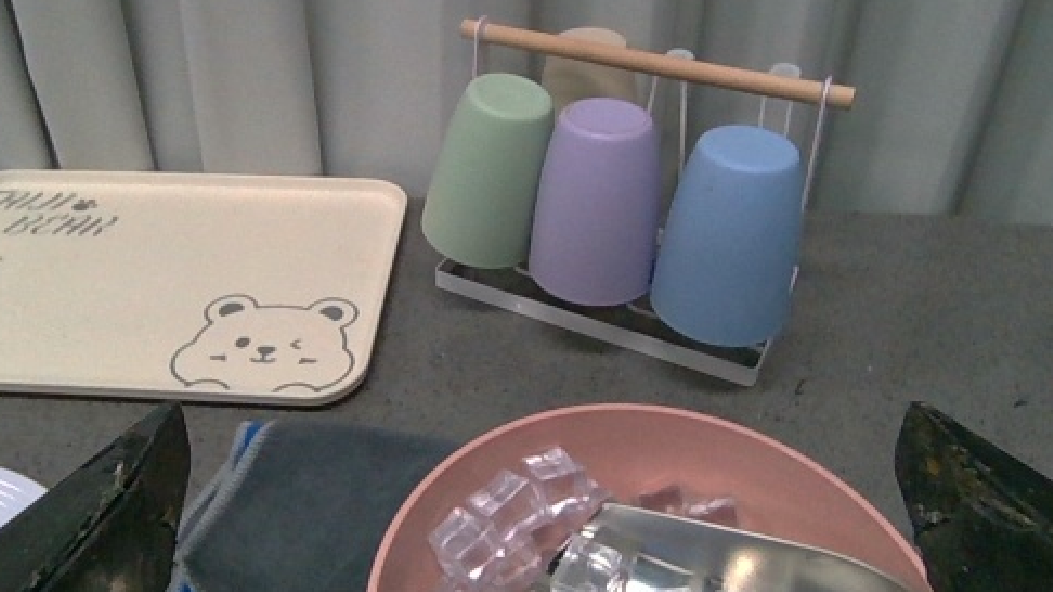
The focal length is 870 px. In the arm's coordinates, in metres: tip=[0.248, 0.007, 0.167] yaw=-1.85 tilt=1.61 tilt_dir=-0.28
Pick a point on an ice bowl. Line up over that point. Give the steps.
Ice bowl: at (694, 428)
Spot straight below the gripper: below the picture
Offset right in the picture ~ 0.088 m
Offset up in the picture ~ 0.206 m
Picture right, in the arm's axes = (cos(yaw), sin(yaw)) = (cos(-1.85), sin(-1.85)) = (-0.276, -0.961)
Picture up, in the arm's axes = (-sin(yaw), cos(yaw)) = (0.961, -0.276)
Move = offset right * picture right + offset up * picture up = 0.088 * (-0.276, -0.961) + 0.206 * (0.961, -0.276) = (0.174, -0.141) m
New position = tip + move = (0.248, 0.007) + (0.174, -0.141) = (0.422, -0.134) m
Length of the move = sqrt(0.174**2 + (-0.141)**2) = 0.224 m
Lined up before the move (within 0.02 m)? 0.224 >= 0.02, so no
